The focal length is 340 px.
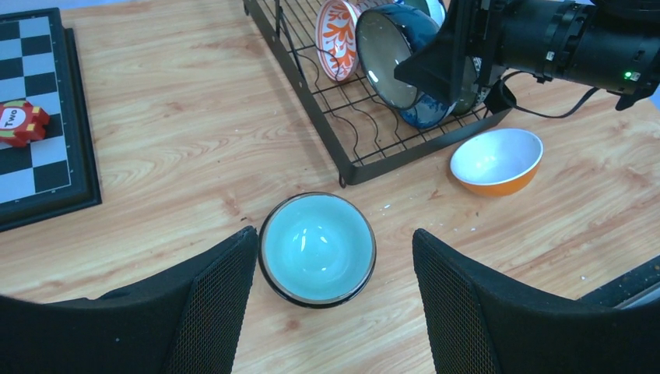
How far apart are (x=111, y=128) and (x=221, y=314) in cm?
47.4

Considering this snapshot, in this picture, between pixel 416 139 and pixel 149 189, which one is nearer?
pixel 149 189

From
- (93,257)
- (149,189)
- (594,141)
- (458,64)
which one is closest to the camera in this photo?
(458,64)

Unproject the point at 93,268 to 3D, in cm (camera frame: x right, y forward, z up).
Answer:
(-28.3, 38.8, -9.1)

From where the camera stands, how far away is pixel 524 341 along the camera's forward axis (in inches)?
2.37

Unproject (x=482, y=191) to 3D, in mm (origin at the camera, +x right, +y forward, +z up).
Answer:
(195, 446, -1)

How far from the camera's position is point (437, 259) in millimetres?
111

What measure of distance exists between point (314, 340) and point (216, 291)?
324mm

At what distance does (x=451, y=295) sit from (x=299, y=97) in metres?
0.45

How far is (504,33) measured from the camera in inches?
10.98

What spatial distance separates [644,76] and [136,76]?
0.60 meters

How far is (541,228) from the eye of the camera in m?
0.48

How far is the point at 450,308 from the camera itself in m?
0.10

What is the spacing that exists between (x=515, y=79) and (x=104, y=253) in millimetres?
695

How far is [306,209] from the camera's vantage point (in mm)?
387

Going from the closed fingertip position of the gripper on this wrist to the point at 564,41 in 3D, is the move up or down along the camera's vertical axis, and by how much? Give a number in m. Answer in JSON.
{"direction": "up", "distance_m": 0.133}

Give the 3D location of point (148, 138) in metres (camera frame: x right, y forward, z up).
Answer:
(-0.262, 0.466, 0.073)

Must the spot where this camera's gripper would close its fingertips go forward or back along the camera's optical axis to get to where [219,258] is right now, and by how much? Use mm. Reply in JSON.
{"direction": "back", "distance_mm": 48}

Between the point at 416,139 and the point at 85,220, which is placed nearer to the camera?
the point at 85,220

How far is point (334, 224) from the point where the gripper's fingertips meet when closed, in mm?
247

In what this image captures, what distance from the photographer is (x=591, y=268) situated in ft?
1.54

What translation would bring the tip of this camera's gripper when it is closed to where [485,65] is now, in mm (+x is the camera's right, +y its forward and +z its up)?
(133, 146, 129)

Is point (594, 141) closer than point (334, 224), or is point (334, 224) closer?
point (334, 224)

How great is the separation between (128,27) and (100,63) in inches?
3.27

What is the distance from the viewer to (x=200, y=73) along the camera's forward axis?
0.52 metres

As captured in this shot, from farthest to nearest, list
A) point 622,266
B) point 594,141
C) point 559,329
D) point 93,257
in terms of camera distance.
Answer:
1. point 594,141
2. point 622,266
3. point 93,257
4. point 559,329

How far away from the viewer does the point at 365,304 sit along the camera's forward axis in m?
0.41
